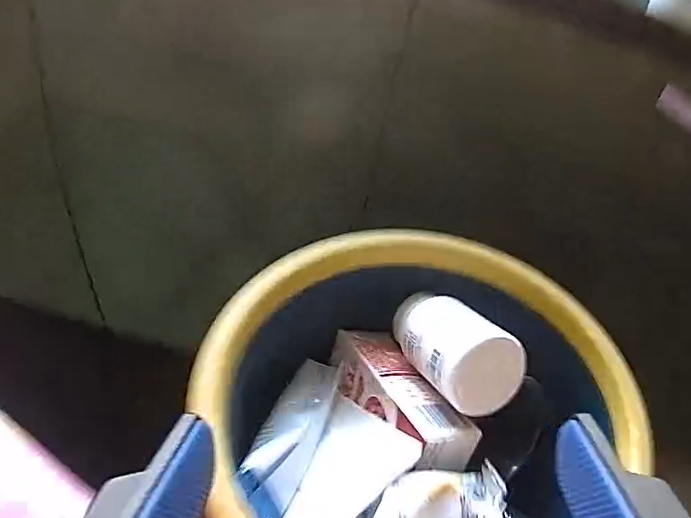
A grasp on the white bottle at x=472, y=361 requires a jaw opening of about 43 millimetres.
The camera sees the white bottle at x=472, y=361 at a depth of 272 millimetres.
